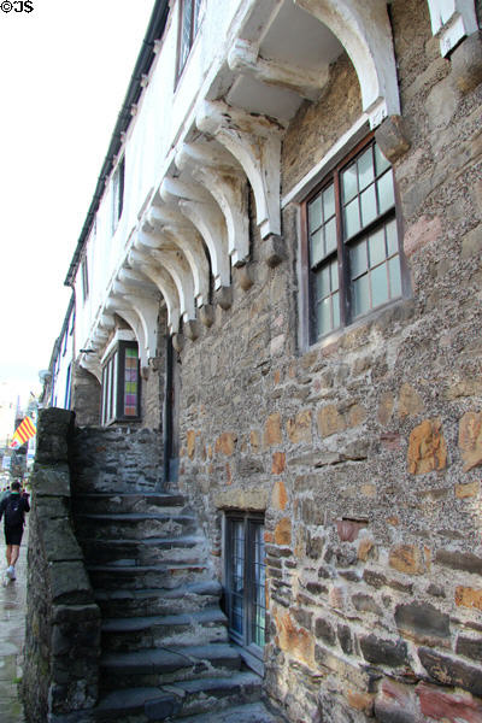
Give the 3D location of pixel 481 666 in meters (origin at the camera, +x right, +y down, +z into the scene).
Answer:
(1.07, 1.36, 2.57)

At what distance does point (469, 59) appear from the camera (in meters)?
2.90

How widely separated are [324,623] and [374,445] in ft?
4.31

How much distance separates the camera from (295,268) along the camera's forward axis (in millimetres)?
4840

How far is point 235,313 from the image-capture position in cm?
595

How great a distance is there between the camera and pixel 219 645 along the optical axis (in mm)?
5289

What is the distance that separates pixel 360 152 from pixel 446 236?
1376mm

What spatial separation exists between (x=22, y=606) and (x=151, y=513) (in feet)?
13.0

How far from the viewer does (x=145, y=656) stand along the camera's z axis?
4.96 metres

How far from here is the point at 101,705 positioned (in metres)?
4.34

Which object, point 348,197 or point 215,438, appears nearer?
point 348,197

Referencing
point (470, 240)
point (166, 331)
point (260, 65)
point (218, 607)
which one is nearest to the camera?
point (470, 240)

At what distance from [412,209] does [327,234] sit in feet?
4.08

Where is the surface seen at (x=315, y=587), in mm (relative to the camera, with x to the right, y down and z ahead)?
(515, 1569, 4008)

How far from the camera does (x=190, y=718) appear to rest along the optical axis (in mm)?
4500

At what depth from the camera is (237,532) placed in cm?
582

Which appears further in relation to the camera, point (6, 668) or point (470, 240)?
point (6, 668)

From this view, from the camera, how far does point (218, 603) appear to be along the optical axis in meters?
5.75

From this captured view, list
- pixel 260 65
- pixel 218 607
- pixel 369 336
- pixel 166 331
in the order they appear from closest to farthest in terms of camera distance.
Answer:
pixel 369 336
pixel 260 65
pixel 218 607
pixel 166 331

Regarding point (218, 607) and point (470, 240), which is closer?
point (470, 240)

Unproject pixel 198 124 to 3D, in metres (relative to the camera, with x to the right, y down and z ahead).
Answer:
(-0.38, -2.10, 5.13)

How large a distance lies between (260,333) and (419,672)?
120 inches

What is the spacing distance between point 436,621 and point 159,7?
7.93 m
